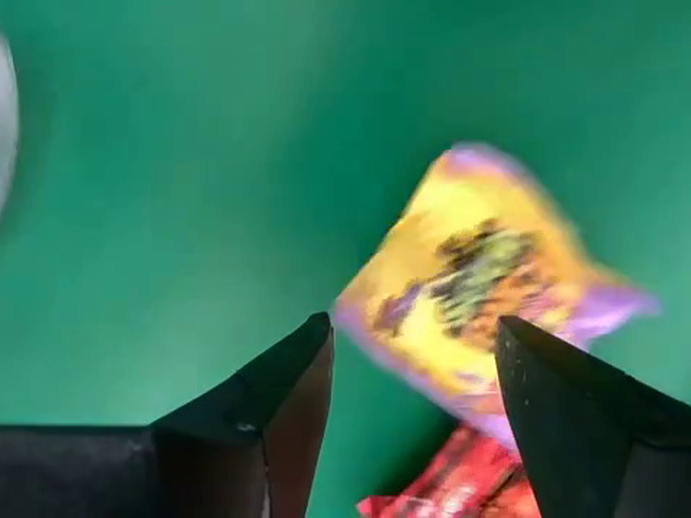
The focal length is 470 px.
Can you estimate how far the blurred yellow packet at pixel [481, 289] is from point [125, 236] (m)? Number only.
Answer:
0.113
How far from the camera would you say point [125, 236] is (m)? Number only.
Answer:
0.151
Estimate the distance from the camera to the blurred yellow packet at pixel [481, 289]. (in m) Number only.
Answer:
0.138
What is the depth value of point [451, 107] (m)? Number only.
Answer:
0.136
how far is it point [451, 107] to point [256, 442]
(in m) Number only.
Answer:
0.112
Tell me the distance from the camera to point [310, 228]. (in m) Number only.
Answer:
0.149
So how much further back is point [380, 415] than point [256, 442], then (m)? Number only.
Answer:
0.114
Please tell me the depth of point [621, 417] as seen from the camera. (in m) Number only.
Answer:
0.060
